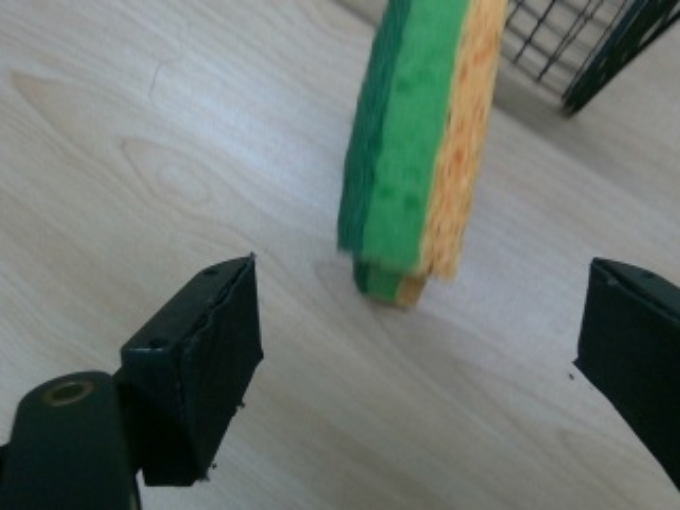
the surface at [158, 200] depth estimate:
19.8 centimeters
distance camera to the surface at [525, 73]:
19.7 centimeters
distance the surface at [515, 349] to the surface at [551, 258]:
4.1 centimeters
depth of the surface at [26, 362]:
19.0 centimeters
